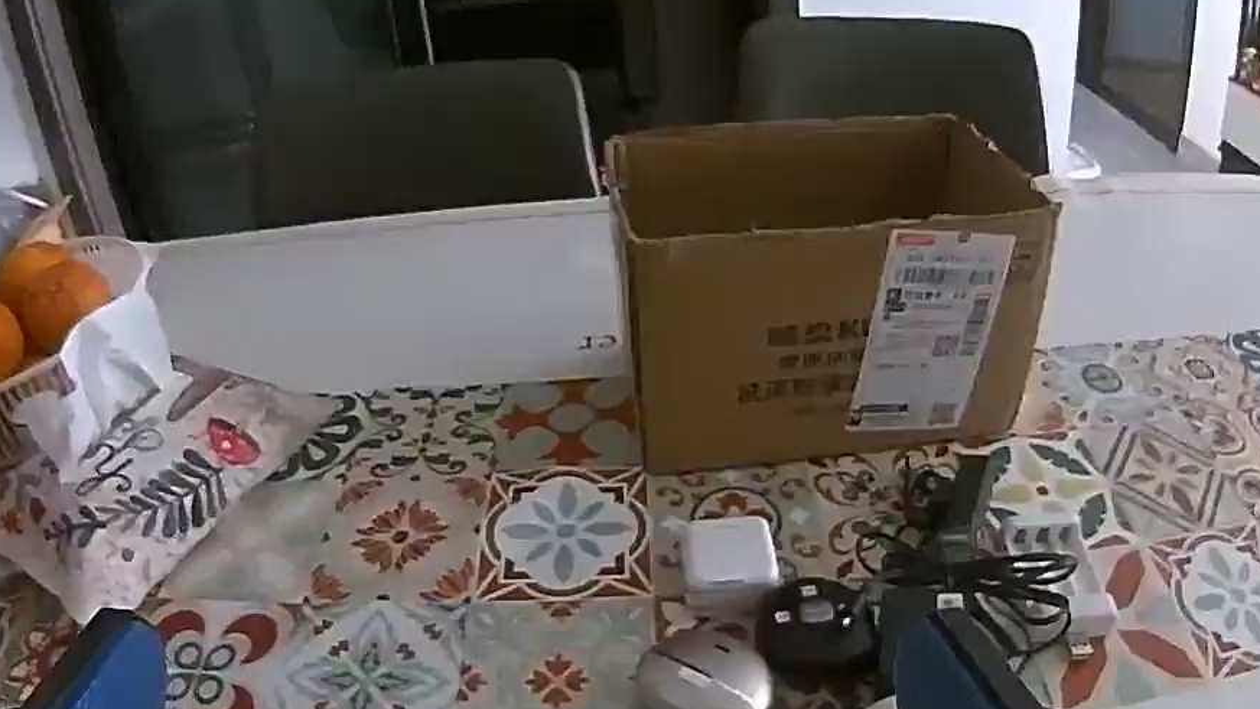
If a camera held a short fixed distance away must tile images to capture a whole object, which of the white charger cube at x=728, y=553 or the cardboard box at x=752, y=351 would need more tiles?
The cardboard box
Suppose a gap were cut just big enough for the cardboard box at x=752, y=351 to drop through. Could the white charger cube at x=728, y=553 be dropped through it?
Yes
